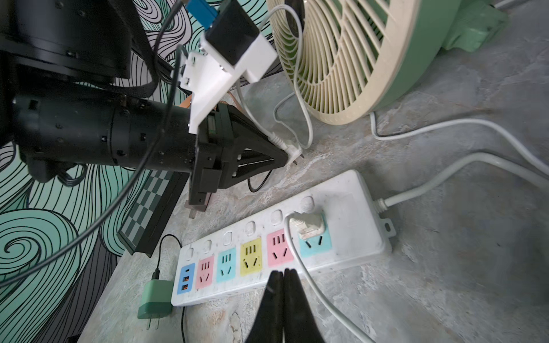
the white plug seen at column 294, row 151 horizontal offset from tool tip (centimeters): right 1.7
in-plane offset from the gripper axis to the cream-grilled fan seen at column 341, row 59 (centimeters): right 5.3 and up 9.3
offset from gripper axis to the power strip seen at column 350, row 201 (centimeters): right 6.8 and down 2.1
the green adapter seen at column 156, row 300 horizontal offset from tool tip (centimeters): left 19.9
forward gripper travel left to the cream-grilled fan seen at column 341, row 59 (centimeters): 13.0
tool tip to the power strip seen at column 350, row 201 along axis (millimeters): 90
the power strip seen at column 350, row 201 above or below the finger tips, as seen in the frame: above
